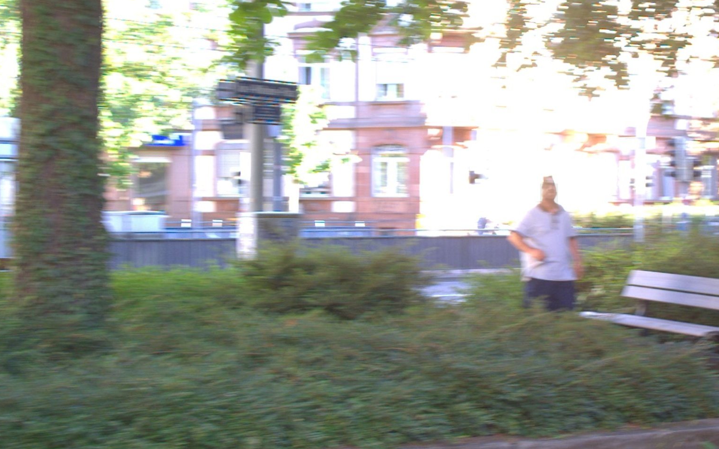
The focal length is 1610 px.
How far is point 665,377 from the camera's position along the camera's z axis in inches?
390

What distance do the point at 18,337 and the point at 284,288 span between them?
4.19 meters

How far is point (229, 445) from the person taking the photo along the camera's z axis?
8539mm

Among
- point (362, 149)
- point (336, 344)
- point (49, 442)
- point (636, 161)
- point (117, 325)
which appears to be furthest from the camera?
point (636, 161)

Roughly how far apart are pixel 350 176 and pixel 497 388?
54.6 meters

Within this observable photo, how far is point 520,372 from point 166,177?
211 feet

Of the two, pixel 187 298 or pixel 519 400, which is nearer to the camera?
pixel 519 400

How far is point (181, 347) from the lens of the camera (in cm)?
1054

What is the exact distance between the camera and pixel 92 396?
8810 millimetres

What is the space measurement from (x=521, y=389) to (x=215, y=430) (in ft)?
6.12

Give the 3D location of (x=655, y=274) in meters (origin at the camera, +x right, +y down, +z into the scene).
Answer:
(2.66, 0.45, 14.53)

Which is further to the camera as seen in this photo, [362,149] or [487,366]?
[362,149]

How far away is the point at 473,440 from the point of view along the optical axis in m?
8.98

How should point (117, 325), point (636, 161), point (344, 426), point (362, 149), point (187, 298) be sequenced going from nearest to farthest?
1. point (344, 426)
2. point (117, 325)
3. point (187, 298)
4. point (362, 149)
5. point (636, 161)

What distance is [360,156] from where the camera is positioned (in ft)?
197

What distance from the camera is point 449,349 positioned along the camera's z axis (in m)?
10.1

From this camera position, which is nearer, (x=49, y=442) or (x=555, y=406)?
(x=49, y=442)

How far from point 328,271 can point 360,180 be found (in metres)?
50.0

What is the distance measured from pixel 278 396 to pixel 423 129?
2120 inches

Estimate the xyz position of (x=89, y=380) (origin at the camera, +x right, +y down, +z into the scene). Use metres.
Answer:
(-1.50, 0.86, 8.96)

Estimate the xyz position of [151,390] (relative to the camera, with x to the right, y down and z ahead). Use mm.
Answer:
(-1133, 901, 8792)

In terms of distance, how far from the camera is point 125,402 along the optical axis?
8.70 meters

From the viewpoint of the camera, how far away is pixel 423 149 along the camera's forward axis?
205 feet
